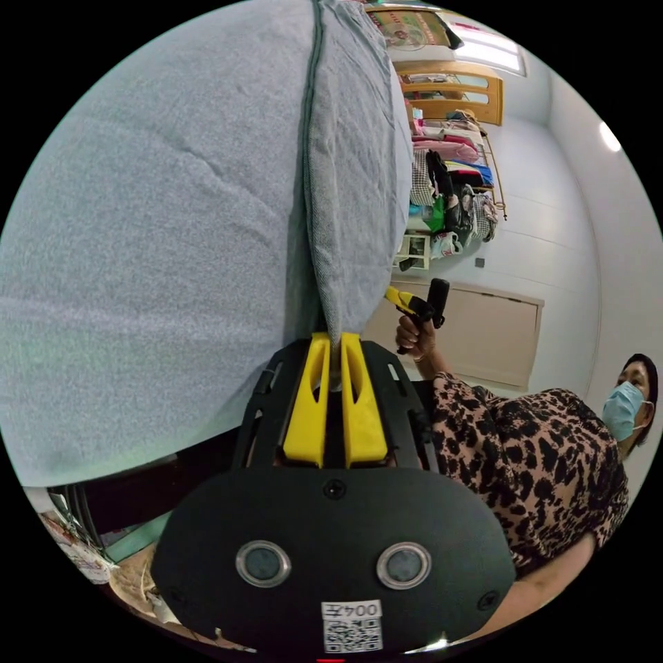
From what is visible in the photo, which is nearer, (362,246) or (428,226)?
(362,246)

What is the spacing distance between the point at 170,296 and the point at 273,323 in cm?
7.7

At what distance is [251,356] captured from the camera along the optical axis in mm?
129

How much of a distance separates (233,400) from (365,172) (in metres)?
0.311

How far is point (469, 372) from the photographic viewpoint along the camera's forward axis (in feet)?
5.619

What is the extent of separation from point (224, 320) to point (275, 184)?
10.1cm

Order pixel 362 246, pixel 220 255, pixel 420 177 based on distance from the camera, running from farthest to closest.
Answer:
pixel 420 177 > pixel 362 246 > pixel 220 255

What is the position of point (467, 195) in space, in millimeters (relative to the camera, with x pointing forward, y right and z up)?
(1234, 1209, 1299)

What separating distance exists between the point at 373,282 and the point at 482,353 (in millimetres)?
1987

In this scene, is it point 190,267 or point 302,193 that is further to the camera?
point 302,193

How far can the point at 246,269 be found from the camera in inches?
4.38

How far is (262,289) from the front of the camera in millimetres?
127

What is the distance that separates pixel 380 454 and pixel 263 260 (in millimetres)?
129

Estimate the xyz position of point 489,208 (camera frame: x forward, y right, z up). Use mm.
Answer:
(1197, 1419, 1187)

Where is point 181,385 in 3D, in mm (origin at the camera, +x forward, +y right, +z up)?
(85, -84, -25)

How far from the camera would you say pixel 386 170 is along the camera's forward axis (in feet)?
0.907

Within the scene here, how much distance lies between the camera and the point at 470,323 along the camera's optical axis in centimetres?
171.9

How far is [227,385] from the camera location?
11.5cm

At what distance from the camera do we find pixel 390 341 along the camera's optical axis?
6.860 ft

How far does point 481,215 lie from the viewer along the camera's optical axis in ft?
4.105

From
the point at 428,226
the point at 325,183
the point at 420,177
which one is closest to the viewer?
the point at 325,183

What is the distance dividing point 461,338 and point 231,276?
2.148 m

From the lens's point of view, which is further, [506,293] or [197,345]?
[506,293]
